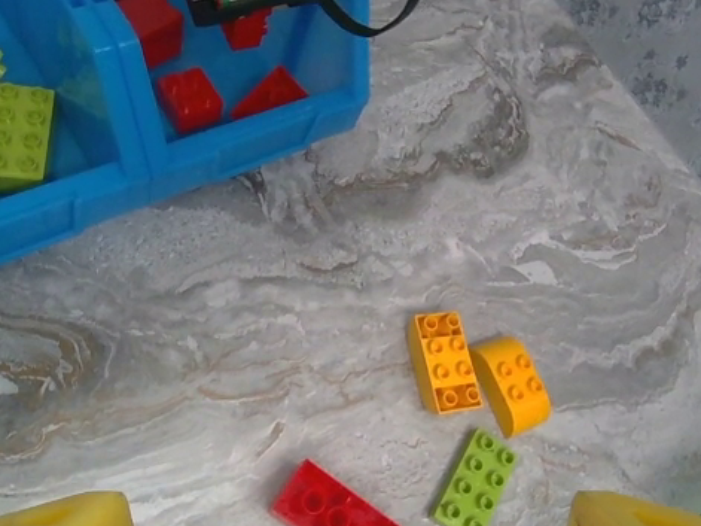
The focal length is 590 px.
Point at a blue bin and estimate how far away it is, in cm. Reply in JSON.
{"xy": [37, 2], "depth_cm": 30.1}
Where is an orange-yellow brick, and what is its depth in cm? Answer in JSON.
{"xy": [433, 337], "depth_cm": 37.0}
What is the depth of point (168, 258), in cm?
35.4
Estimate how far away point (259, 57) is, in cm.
42.7
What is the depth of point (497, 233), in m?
0.44
